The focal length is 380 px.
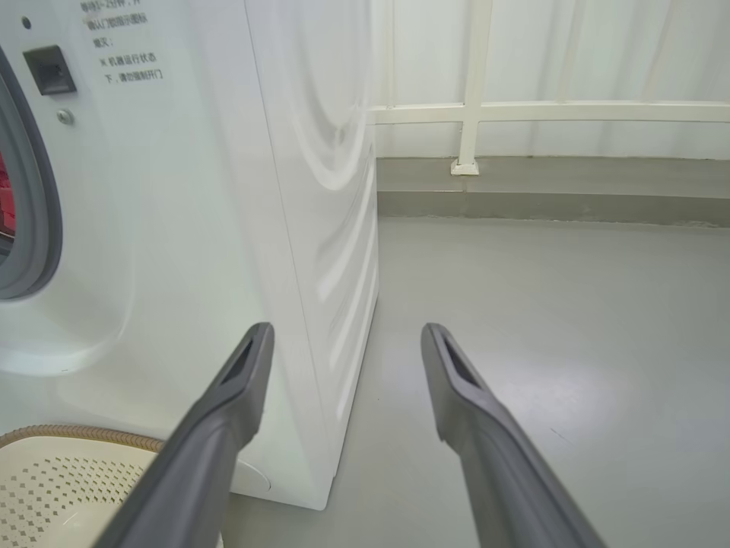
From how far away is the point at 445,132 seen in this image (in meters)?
0.959

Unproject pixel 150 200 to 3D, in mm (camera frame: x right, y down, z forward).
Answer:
(-108, -37, 177)

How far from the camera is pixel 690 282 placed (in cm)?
70.2

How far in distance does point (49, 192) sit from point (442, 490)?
466mm

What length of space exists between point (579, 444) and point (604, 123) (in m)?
0.812

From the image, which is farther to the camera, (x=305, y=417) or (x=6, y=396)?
(x=6, y=396)

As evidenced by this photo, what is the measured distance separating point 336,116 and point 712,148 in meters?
1.075

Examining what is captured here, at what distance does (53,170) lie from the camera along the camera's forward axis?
0.648ft

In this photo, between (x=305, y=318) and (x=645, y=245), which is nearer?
(x=305, y=318)

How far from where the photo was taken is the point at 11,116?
7.04 inches

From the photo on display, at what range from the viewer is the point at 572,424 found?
0.492m

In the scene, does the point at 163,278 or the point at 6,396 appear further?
the point at 6,396

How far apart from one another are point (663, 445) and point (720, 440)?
71 mm

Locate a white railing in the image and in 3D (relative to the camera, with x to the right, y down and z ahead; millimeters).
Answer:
[472, 114], at (242, -361, 855)

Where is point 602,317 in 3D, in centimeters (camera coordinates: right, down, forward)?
(39.4, 7.3, 64.4)

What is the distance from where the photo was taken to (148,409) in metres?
0.307

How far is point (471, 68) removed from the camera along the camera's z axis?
0.803 m

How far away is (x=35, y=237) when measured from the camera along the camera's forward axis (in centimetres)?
23.0
